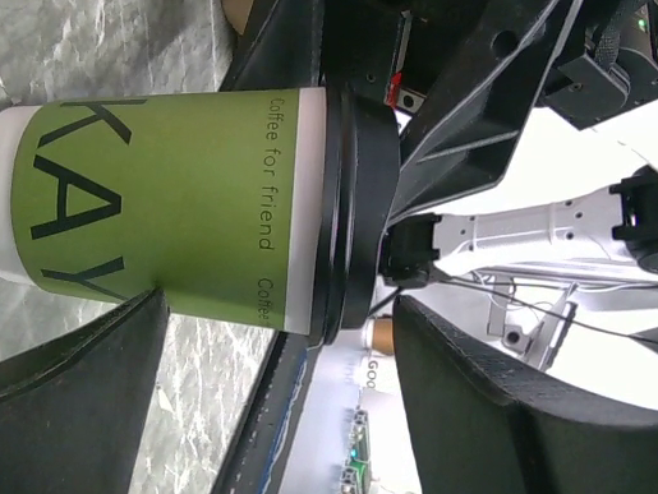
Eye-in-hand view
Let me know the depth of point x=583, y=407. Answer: 6.9 centimetres.
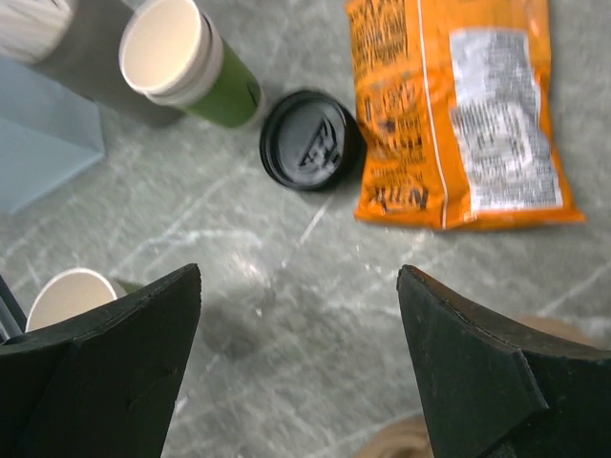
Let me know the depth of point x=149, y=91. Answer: 30.8 centimetres.
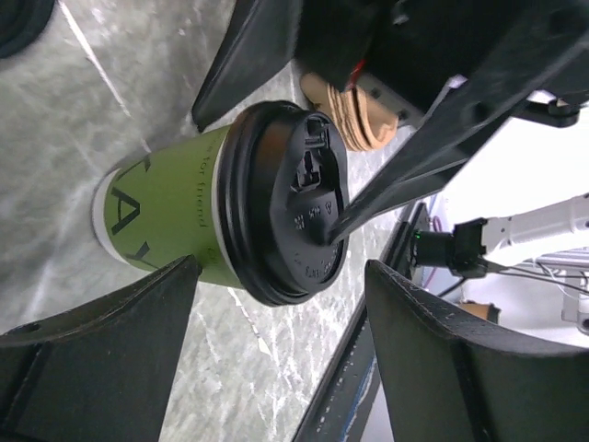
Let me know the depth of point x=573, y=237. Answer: 42.6 centimetres.
